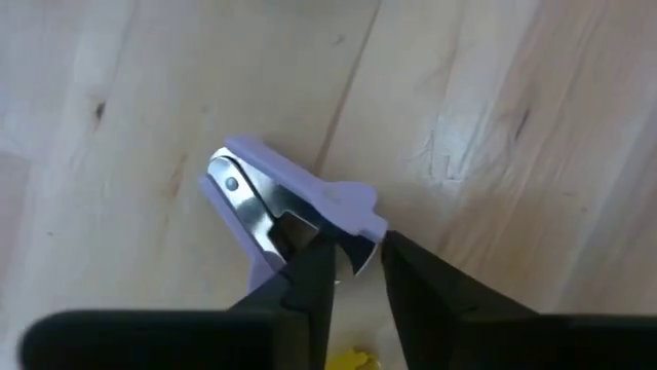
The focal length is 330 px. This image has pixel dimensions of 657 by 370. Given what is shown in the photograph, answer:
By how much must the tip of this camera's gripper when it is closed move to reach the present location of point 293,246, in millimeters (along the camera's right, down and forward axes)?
(-22, 0, -6)

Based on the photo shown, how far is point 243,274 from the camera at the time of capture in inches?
4.40

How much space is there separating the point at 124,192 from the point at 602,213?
0.152 metres

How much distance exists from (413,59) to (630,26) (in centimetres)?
6.1

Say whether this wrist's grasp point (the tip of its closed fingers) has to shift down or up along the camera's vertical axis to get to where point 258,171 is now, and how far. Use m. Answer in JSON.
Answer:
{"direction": "up", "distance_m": 0.023}

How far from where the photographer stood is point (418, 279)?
0.075 metres

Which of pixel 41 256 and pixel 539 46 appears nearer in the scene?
pixel 539 46

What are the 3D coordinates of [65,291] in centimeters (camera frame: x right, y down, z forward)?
(-9.5, 3.8, 11.8)

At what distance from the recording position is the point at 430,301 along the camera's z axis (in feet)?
0.226

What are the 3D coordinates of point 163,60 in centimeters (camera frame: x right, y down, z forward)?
(-5.3, -4.0, 10.6)

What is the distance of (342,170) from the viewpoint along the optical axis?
105 millimetres

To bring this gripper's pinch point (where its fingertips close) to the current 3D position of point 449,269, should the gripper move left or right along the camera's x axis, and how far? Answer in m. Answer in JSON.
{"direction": "right", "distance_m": 0.017}

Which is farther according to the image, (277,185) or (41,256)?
(41,256)

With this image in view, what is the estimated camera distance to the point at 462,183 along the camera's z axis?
10.2 centimetres

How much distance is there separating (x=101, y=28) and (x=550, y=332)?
13.8 cm

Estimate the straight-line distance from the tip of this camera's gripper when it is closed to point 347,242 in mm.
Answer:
14

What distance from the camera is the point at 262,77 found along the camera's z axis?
10.4 cm

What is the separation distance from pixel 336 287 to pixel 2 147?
12.4cm

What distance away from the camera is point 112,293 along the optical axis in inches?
4.60

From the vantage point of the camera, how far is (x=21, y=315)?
0.121 m

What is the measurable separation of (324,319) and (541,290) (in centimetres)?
7.4

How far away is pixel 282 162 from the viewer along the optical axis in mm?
98

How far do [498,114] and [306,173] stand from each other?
60mm

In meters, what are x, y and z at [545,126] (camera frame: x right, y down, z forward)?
(0.064, -0.018, 0.098)
